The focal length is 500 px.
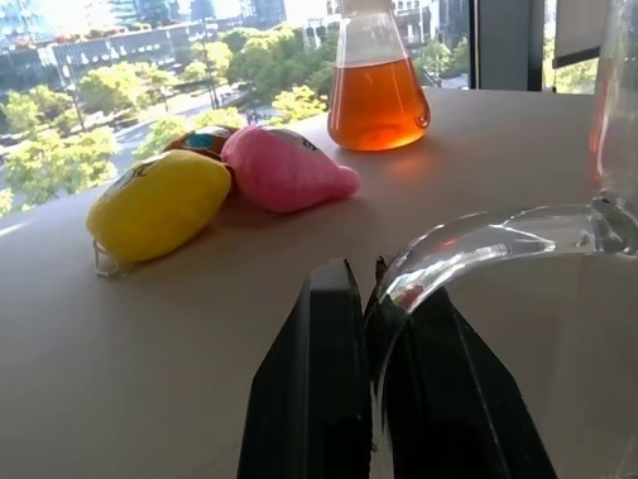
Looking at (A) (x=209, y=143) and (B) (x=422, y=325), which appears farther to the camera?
(A) (x=209, y=143)

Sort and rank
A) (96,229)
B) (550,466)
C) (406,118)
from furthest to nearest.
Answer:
(406,118), (96,229), (550,466)

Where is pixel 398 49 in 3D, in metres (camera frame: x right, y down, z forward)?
(0.066, -0.158, 0.422)

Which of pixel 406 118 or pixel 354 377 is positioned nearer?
pixel 354 377

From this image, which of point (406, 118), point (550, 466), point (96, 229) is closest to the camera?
point (550, 466)

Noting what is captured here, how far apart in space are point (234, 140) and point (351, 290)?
30.6cm

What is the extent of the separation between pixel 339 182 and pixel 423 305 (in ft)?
0.97

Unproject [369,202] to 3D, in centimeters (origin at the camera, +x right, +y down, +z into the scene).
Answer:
(3.7, -2.7, 37.9)

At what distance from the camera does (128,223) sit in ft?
1.03

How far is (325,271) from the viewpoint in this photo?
85mm

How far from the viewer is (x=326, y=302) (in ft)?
0.25

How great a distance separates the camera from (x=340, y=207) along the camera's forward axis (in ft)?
1.24

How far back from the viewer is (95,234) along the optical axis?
0.31 m

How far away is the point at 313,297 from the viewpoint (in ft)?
0.26

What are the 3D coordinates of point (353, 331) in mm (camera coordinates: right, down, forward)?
(5, 13, 71)

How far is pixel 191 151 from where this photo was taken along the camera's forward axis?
364 millimetres

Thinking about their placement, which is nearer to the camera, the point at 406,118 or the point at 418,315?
the point at 418,315

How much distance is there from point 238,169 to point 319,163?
57 mm

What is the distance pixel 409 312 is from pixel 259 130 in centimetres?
30.5

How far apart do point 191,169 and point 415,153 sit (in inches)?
9.06

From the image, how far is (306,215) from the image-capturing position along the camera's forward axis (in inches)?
14.81

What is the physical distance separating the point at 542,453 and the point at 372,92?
388 millimetres

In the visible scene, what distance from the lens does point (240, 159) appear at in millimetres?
350
